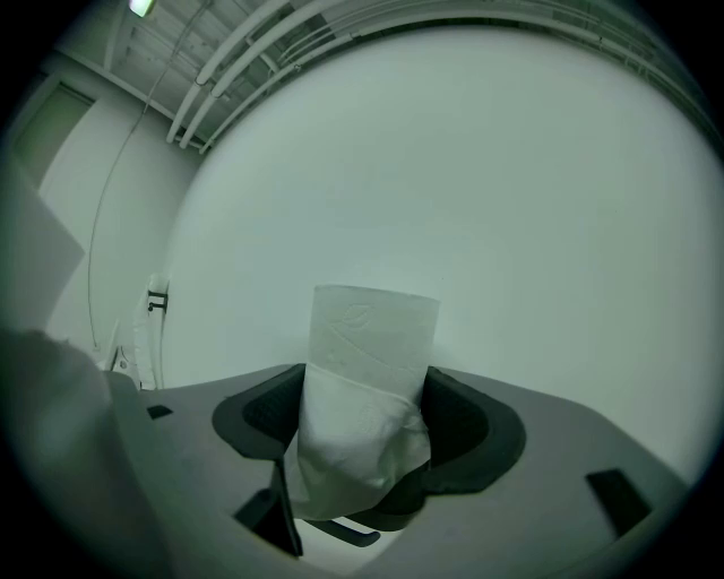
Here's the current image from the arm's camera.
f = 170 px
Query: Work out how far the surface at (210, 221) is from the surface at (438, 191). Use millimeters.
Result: 653mm
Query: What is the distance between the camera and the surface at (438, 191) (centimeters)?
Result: 17.3cm
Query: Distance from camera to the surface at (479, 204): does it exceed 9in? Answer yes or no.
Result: no
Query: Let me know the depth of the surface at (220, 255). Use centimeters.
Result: 34.7cm
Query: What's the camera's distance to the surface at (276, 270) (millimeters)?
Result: 247mm
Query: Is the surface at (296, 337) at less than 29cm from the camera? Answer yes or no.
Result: yes
